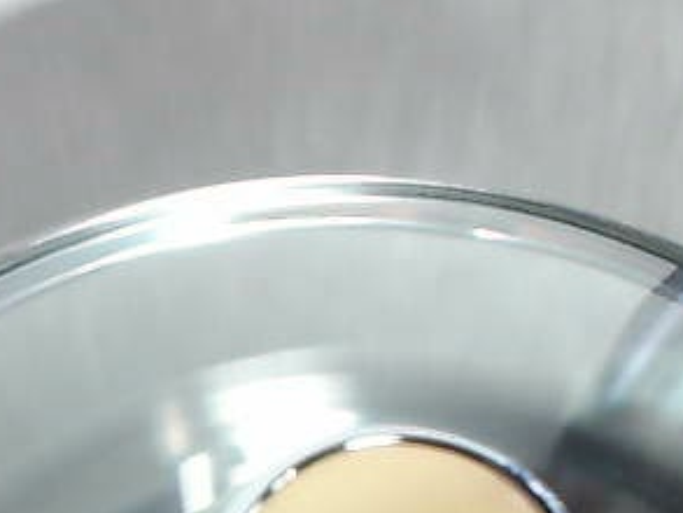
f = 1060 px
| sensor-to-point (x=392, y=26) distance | 65 centimetres |
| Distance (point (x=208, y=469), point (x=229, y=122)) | 40 centimetres |
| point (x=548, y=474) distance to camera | 20 centimetres |
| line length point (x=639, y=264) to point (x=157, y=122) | 42 centimetres |
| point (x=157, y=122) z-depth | 59 centimetres |
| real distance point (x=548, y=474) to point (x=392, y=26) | 48 centimetres |
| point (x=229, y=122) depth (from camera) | 59 centimetres |
